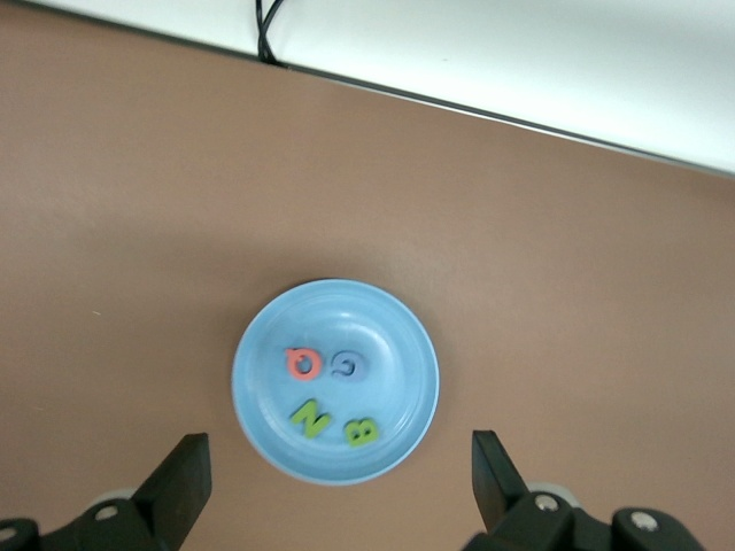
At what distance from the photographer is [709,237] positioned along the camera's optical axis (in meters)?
0.457

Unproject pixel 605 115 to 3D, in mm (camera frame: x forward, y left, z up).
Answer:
(453, -242, 167)

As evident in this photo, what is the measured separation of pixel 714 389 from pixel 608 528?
471 mm

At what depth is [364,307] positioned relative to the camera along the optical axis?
17.24 inches

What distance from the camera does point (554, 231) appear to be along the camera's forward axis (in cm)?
45.4

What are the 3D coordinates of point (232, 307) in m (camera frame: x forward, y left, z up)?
(0.449, 0.139, -0.030)

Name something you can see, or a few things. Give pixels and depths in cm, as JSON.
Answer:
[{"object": "blue plate", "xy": [264, 343], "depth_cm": 43.7}]

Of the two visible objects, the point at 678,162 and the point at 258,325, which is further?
the point at 678,162

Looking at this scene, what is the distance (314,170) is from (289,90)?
86mm

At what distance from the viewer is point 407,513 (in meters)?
0.451

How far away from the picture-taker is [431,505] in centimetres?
45.1

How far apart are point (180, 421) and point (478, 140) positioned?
16.40 inches

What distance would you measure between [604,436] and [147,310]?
48.5 centimetres

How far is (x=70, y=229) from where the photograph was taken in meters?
0.447

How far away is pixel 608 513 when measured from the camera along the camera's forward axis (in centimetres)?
45.5

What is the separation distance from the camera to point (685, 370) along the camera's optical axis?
456mm
